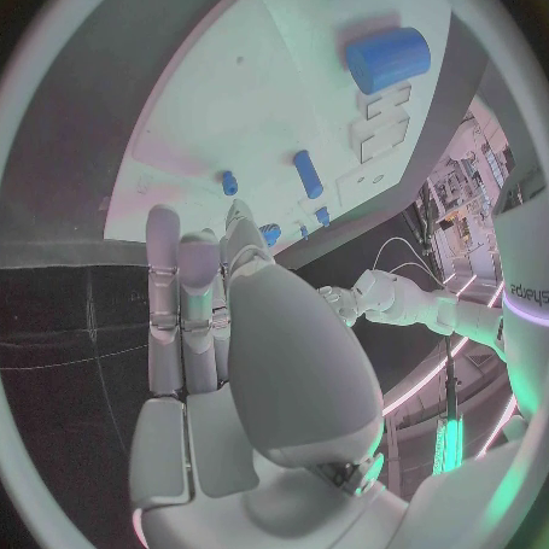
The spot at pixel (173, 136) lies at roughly 0.088 meters from the camera.
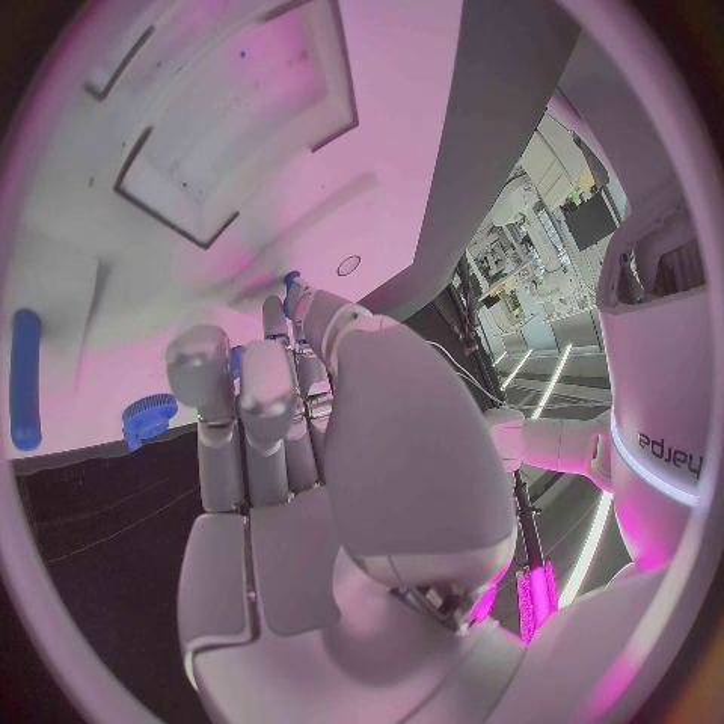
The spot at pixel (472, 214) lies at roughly 0.225 meters from the camera.
